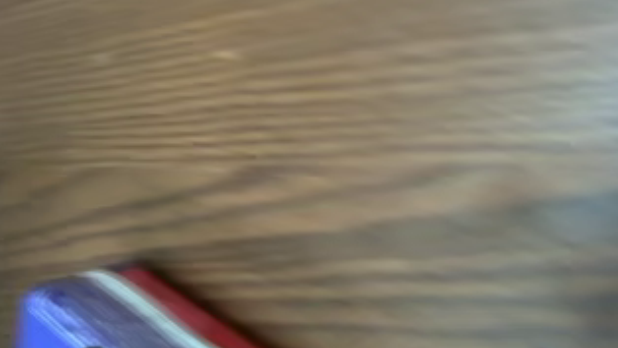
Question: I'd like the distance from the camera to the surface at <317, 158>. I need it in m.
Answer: 0.213 m

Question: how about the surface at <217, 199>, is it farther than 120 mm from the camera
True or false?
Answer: True

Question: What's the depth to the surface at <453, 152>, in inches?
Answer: 7.2 in

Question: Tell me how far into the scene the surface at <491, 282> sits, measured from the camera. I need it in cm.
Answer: 18.0 cm

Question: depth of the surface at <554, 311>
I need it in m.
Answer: 0.170 m

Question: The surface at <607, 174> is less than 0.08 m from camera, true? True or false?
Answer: False

